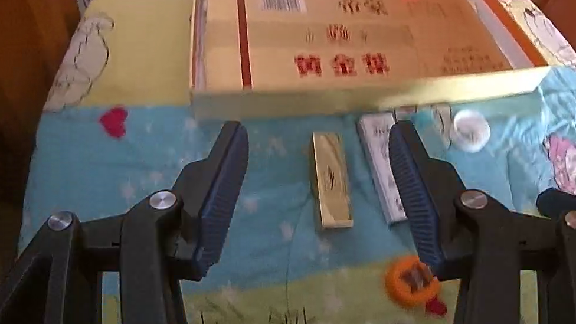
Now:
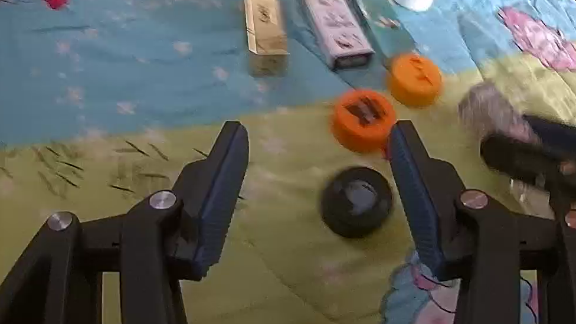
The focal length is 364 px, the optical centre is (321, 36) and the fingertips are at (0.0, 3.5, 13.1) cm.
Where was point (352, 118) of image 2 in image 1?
[404, 285]
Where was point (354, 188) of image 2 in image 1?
out of view
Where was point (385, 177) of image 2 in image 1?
out of view
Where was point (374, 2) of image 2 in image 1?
[433, 152]
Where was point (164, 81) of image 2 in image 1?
[236, 240]
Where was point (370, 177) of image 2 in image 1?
out of view
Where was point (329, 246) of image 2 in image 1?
out of view
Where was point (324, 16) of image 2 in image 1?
[387, 174]
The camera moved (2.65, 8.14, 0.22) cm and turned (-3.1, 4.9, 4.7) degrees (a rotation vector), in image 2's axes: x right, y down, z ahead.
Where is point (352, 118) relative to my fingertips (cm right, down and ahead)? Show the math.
Same point in image 1: (404, 285)
Lens distortion: too large to triangulate
Estimated depth: about 16.3 cm
Right of the camera = (x - centre x) * depth / focal length = (352 - 321) * 16.3 / 364 = 1.4 cm
Down from the camera = (y - centre y) * depth / focal length = (118 - 36) * 16.3 / 364 = 3.7 cm
From the fingertips = (right, down, depth) - fingertips = (1.4, 3.7, 16.3) - (0.0, 3.5, 13.1) = (1.4, 0.2, 3.2) cm
Between the fingers? no
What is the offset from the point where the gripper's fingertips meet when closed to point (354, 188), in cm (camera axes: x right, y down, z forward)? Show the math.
Same point in image 1: out of view, so can't triangulate
Estimated depth: about 13.6 cm
Right of the camera: about 1.3 cm
Down from the camera: about 6.1 cm
From the fingertips = (right, down, depth) - fingertips = (1.3, 6.1, 13.6) - (0.0, 3.5, 13.1) = (1.3, 2.6, 0.5) cm
Between the fingers? no
